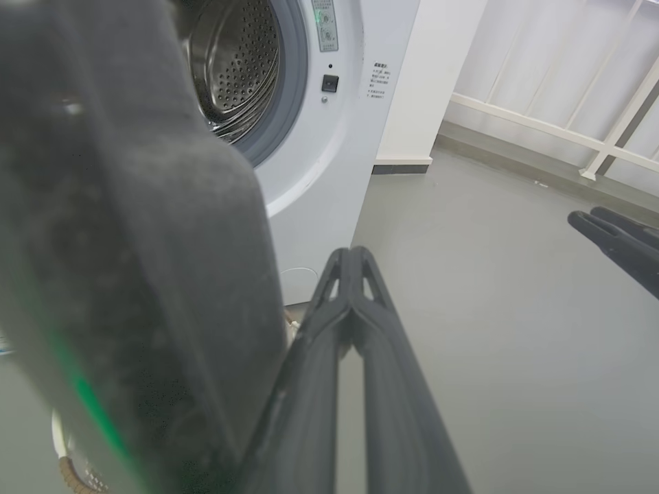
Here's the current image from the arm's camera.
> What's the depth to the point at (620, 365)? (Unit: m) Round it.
about 0.79 metres
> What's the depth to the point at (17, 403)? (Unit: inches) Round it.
about 22 inches
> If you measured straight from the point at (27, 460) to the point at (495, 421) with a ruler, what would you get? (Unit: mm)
about 774 millimetres
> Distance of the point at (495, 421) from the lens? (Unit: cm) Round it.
about 64 centimetres
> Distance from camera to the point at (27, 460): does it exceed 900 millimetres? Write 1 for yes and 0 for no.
0
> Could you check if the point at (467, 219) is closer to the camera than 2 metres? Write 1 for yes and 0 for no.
1
